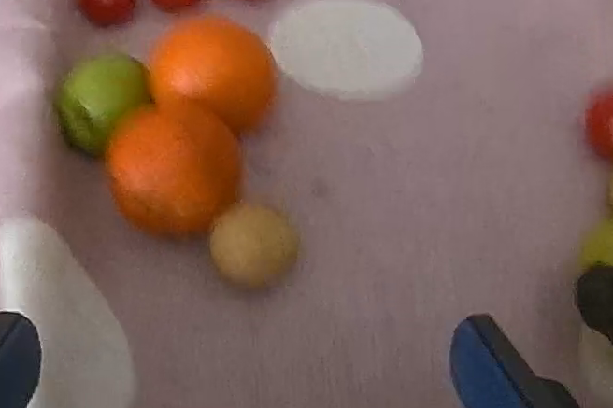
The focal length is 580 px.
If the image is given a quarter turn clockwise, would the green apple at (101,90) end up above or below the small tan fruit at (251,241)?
above
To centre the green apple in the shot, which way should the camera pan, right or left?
left
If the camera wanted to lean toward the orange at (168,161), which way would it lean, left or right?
left
